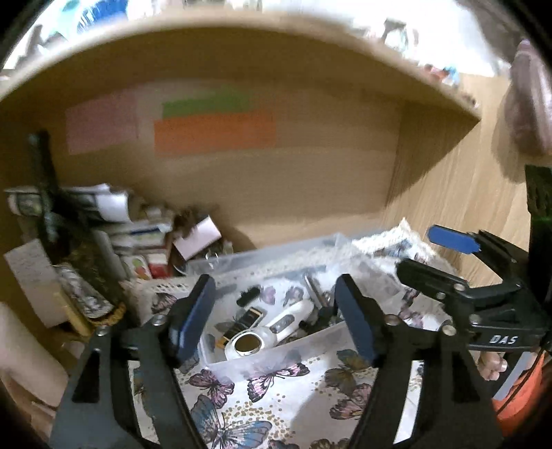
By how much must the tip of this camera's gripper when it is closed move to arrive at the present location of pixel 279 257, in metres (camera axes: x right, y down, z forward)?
(0.006, 0.024, 0.230)

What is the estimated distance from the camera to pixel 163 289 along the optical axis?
27.9 cm

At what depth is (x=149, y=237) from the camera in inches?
9.48

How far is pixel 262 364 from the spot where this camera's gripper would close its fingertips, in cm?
12.1

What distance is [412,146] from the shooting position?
0.399 m

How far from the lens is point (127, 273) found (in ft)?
0.796

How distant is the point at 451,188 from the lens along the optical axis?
0.320 meters

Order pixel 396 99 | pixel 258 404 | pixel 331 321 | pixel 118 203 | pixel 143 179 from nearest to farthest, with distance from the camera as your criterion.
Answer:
pixel 258 404 → pixel 118 203 → pixel 331 321 → pixel 143 179 → pixel 396 99

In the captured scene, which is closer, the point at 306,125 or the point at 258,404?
the point at 258,404

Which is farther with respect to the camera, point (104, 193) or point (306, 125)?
point (306, 125)

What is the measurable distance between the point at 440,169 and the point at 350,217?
0.830 ft

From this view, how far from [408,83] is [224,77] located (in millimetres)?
268

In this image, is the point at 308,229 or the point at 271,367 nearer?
the point at 271,367

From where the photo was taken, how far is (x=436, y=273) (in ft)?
0.348

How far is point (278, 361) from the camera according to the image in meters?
0.190

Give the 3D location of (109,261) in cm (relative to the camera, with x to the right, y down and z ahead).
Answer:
(-21.6, 5.0, 20.9)

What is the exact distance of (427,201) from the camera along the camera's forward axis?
38.5 cm

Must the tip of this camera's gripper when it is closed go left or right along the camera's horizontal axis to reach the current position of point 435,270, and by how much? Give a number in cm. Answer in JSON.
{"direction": "right", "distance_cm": 10.5}

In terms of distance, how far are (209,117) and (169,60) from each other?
149 millimetres

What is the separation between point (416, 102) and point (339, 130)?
18.7cm

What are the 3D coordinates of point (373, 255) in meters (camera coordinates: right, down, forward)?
(0.211, 0.070, 0.424)

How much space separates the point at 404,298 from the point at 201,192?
412mm

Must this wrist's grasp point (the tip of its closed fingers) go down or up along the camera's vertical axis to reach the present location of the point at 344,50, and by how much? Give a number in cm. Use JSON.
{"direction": "up", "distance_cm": 18.2}

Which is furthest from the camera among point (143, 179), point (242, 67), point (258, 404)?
point (143, 179)

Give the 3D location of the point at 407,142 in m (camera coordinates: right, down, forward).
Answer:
(0.313, -0.193, 0.410)

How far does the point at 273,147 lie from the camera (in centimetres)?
36.0

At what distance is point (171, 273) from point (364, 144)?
448mm
